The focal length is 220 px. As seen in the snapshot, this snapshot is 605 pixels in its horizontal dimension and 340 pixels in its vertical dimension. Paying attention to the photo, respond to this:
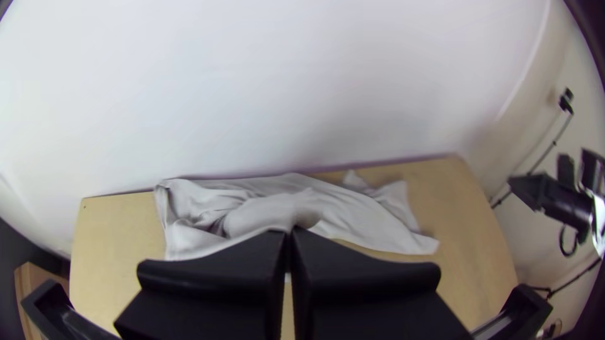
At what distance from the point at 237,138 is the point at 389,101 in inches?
12.40

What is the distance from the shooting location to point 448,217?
45.8 cm

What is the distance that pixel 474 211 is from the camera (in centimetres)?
47.5

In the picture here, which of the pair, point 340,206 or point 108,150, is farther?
point 340,206

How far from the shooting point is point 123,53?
192mm

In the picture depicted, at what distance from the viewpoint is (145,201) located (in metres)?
0.401

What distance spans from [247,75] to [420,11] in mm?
313

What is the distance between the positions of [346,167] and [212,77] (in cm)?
40.1

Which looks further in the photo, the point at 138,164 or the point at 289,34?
the point at 138,164

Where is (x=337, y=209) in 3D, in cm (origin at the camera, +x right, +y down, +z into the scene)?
(10.2, 7.9, 44.6)

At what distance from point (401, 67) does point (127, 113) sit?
48.3cm

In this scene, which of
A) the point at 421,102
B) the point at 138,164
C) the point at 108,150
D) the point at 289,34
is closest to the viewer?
the point at 289,34

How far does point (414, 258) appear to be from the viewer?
0.385m

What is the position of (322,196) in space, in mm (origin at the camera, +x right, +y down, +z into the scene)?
(73, 51, 464)

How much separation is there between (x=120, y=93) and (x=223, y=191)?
283mm

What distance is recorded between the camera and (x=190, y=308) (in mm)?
36

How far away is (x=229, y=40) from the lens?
238mm

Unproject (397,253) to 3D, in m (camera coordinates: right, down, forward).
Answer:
(0.229, 0.170, 0.394)

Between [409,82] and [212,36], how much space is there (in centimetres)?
37.2

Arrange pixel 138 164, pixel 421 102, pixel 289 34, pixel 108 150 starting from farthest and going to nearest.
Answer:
pixel 421 102 > pixel 138 164 > pixel 108 150 > pixel 289 34

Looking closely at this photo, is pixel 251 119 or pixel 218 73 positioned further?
pixel 251 119

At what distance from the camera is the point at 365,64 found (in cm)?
31.8

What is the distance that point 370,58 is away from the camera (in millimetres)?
309
